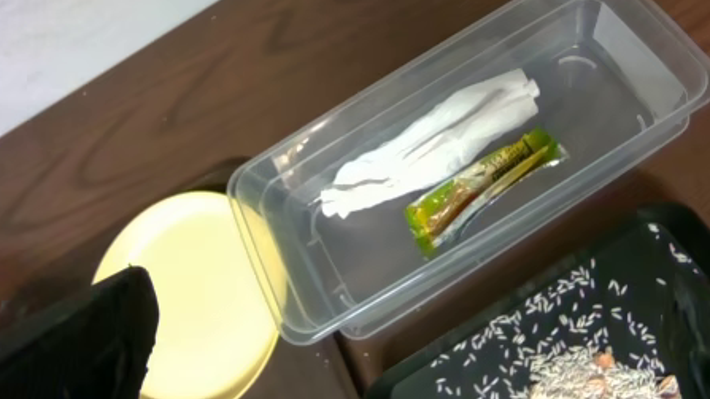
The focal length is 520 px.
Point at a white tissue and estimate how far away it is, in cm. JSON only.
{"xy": [488, 107], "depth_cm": 42.3}
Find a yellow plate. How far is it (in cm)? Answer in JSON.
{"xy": [180, 240], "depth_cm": 47.0}
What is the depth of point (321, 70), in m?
0.51
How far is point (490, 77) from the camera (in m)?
0.43
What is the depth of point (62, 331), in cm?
7.1
